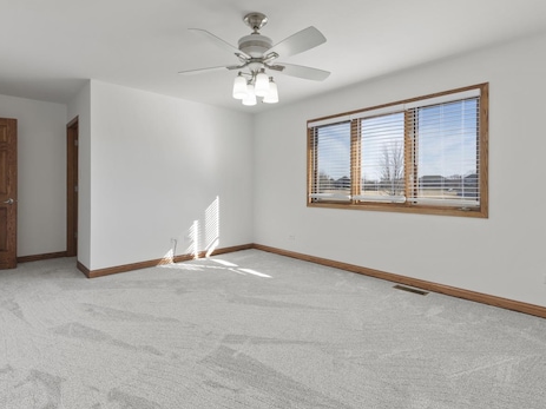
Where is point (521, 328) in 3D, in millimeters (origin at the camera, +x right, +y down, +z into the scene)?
(1983, 980, 2843)

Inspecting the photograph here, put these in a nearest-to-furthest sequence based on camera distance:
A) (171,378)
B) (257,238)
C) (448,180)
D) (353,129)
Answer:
(171,378) < (448,180) < (353,129) < (257,238)

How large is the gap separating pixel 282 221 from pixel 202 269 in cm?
157

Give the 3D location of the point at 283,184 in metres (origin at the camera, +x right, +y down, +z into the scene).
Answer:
(0.17, -0.33, 5.63)

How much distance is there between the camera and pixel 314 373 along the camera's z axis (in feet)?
7.23

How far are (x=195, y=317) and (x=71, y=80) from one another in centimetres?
327

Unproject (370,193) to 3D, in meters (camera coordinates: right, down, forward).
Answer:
(1.27, -0.14, 4.51)

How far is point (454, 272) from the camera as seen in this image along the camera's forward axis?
12.0 feet

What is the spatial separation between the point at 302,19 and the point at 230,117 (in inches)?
128

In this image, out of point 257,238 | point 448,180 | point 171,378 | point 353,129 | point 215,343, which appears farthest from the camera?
point 257,238

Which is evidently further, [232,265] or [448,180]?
[232,265]

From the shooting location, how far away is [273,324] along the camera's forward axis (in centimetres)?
293

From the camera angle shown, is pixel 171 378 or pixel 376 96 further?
pixel 376 96

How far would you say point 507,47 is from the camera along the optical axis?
316 cm

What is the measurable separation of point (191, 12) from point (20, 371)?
2.64 metres

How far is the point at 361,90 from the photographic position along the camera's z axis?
174 inches

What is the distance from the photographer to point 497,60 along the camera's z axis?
323 centimetres

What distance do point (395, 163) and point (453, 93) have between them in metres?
1.00

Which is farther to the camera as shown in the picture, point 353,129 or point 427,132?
point 353,129

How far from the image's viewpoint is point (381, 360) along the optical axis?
2.37 metres

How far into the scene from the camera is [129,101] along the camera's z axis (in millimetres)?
4515

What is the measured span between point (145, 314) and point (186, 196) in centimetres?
235

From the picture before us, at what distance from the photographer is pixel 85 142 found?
4362 mm
